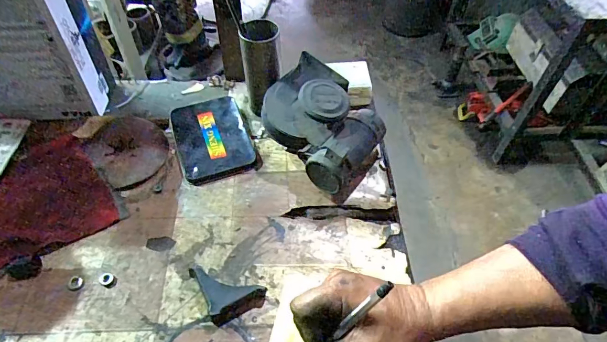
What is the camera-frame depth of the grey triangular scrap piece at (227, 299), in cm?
38.2
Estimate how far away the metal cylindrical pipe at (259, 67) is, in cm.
51.9
